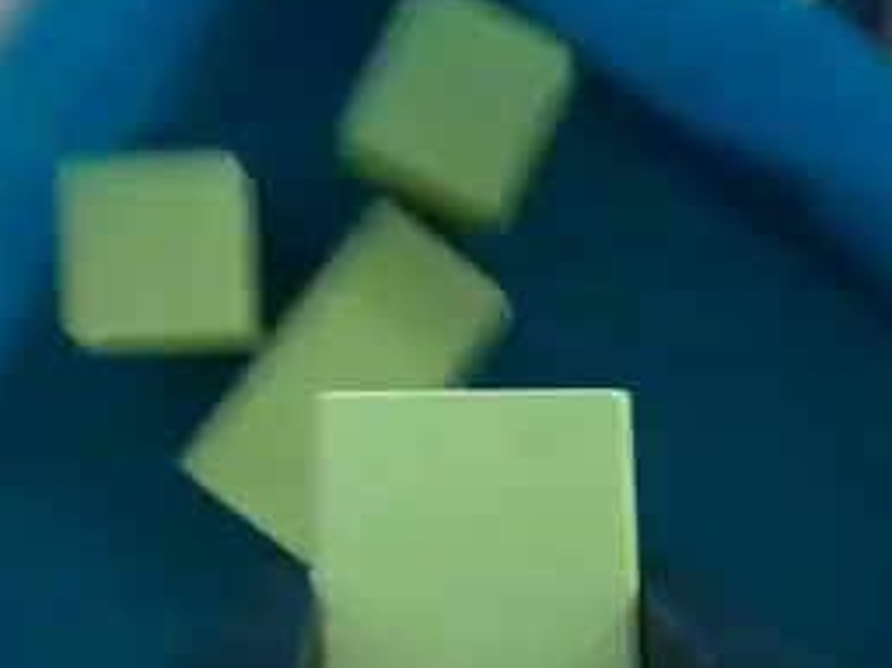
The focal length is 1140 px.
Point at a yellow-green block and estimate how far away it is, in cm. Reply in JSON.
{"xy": [477, 480], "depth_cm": 10.3}
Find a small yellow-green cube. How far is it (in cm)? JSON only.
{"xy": [159, 208], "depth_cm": 18.2}
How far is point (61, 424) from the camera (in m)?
0.215
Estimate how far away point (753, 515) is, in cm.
23.0
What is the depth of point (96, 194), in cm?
18.1
